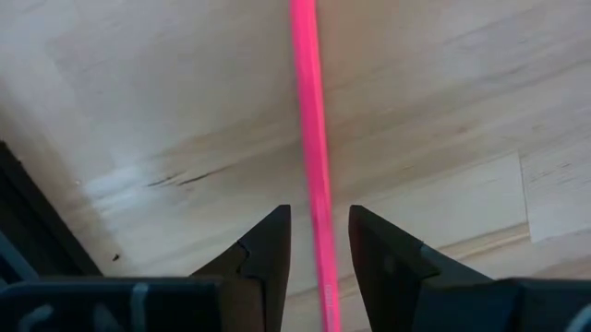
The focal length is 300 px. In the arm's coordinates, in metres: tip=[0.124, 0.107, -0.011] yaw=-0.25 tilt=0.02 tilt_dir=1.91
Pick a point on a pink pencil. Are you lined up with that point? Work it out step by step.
Pink pencil: at (313, 157)
Going straight down, the gripper lands at: (324, 213)
Error right in the image ≈ -0.004 m
Error up in the image ≈ 0.022 m
Image right, in the arm's axes = (cos(yaw), sin(yaw)) = (cos(-0.25), sin(-0.25)) = (0.969, -0.247)
Image up, in the arm's axes = (-sin(yaw), cos(yaw)) = (0.247, 0.969)
Move = error right × image right + error up × image up = -0.004 × (0.969, -0.247) + 0.022 × (0.247, 0.969) = (0.002, 0.022) m
New position = tip + move = (0.124, 0.107) + (0.002, 0.022) = (0.126, 0.129) m
Distance to move = √(0.002² + 0.022²) = 0.022 m
Lined up (within 0.02 m)? 0.022 ≥ 0.02, so no
